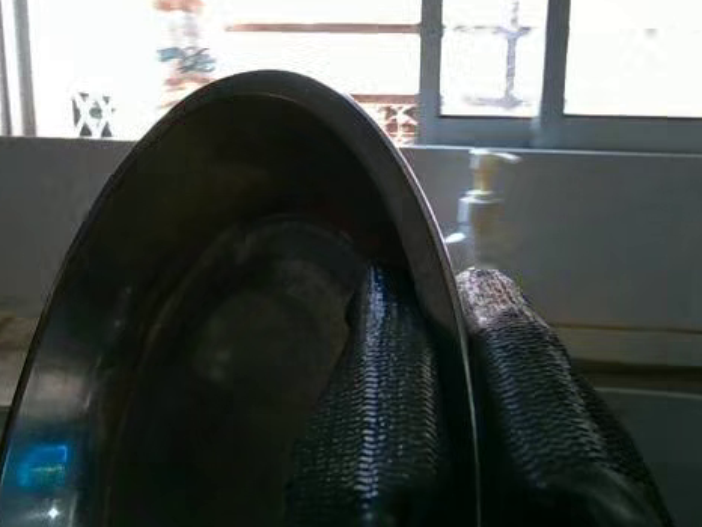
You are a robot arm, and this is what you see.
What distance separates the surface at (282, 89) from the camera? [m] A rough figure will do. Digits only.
0.12
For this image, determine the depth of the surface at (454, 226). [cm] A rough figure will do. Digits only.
53
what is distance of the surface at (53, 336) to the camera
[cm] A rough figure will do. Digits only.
20
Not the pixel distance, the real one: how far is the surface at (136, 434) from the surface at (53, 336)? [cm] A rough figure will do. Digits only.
4
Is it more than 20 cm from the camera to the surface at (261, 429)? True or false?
false
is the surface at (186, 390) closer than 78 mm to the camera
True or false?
false
